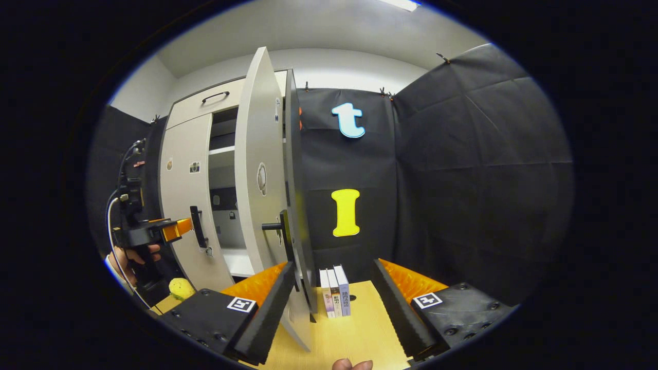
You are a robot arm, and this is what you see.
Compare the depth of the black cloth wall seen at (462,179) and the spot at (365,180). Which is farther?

That would be the spot at (365,180).

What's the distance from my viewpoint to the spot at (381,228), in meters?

The spot at (381,228) sits about 1.038 meters away.

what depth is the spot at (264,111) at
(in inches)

It's 9.8 inches away.

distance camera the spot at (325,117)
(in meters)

I'd estimate 0.945 meters.

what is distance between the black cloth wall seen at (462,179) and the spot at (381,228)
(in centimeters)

About 64.9 centimeters apart.

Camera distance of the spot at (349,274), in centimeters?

99.7 centimeters from the camera.

